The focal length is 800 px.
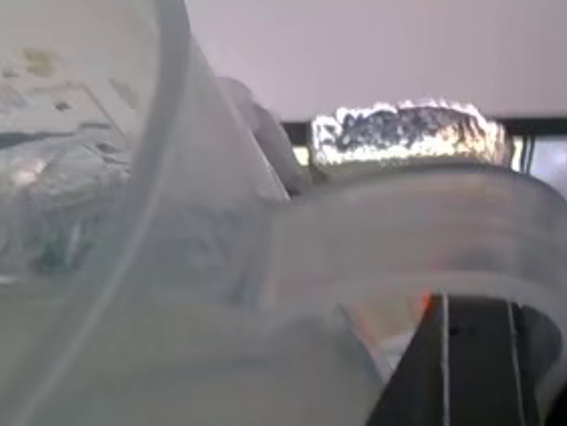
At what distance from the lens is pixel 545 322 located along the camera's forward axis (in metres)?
0.07

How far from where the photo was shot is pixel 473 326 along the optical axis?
7.1cm

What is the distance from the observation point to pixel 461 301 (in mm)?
73

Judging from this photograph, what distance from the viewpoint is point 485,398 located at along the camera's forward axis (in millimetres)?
64

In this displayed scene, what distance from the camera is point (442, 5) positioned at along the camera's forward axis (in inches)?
35.34

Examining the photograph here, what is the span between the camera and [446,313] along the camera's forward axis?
0.07m

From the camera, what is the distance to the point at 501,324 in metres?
0.07
